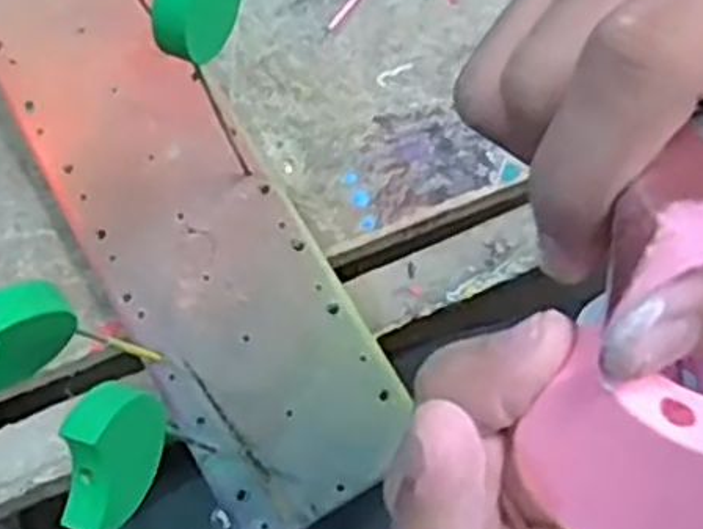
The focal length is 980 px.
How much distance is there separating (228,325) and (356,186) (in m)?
0.089

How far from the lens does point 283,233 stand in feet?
1.407

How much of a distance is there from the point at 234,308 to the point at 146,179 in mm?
73

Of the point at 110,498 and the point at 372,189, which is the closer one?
the point at 110,498

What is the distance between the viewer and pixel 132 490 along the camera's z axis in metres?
0.291

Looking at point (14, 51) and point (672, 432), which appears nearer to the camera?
point (672, 432)

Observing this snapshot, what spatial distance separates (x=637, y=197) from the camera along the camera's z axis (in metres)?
0.147

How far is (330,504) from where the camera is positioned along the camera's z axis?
1.298 feet

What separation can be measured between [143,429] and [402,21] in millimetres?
270

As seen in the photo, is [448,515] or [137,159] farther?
[137,159]

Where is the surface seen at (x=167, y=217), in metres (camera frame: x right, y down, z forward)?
(-0.081, -0.021, 0.435)

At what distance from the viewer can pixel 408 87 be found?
0.470 m

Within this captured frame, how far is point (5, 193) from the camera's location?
465 millimetres

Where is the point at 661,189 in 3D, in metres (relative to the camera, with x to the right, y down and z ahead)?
(0.047, -0.011, 0.147)

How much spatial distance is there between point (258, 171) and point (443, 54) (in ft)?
0.369

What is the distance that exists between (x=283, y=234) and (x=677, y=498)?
29.4 centimetres

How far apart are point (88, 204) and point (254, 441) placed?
0.130m

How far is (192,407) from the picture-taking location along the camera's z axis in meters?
0.409

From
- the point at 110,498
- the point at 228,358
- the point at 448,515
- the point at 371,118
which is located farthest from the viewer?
the point at 371,118

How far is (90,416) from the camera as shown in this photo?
0.911 ft

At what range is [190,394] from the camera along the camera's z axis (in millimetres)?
411

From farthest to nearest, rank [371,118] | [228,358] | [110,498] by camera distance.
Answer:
[371,118], [228,358], [110,498]

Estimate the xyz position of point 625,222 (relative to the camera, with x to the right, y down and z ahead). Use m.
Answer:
(0.041, -0.006, 0.147)
